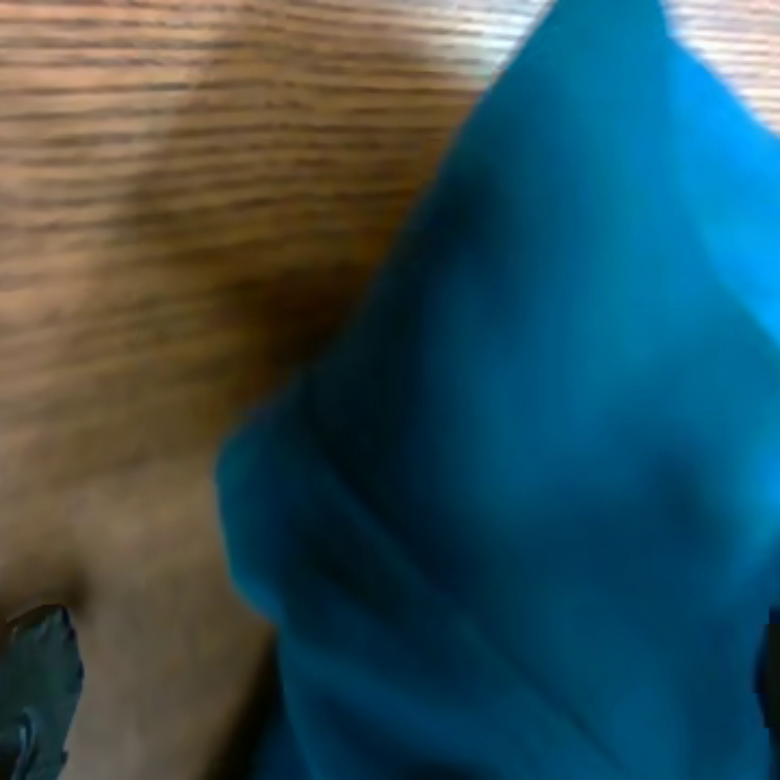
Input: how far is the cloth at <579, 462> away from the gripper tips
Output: 3.5 cm
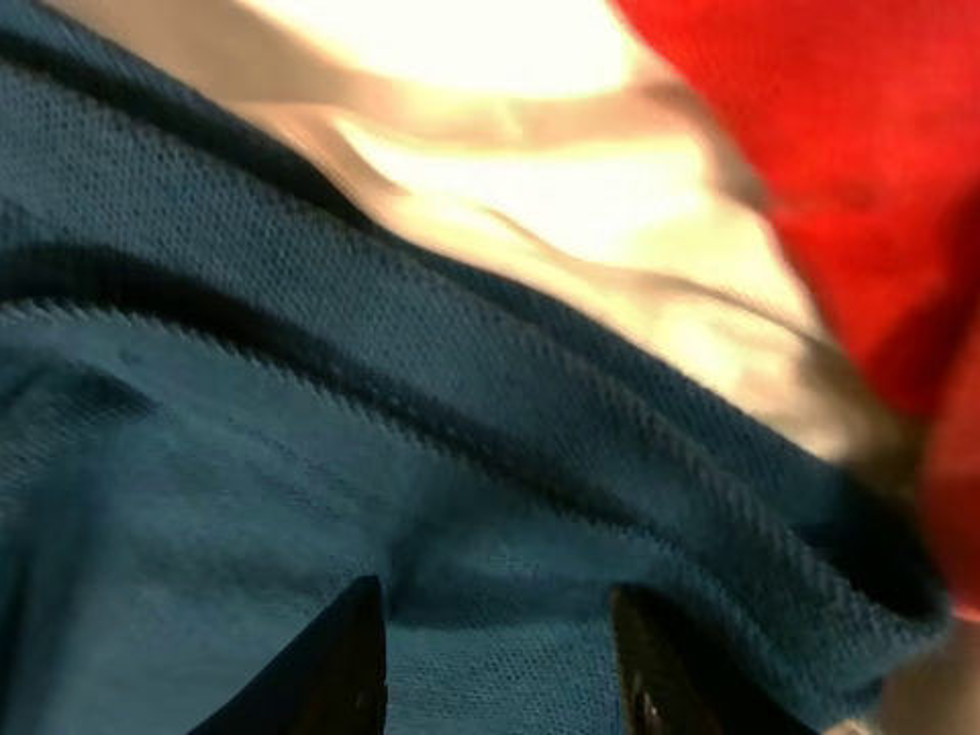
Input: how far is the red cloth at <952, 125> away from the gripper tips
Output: 7.8 cm
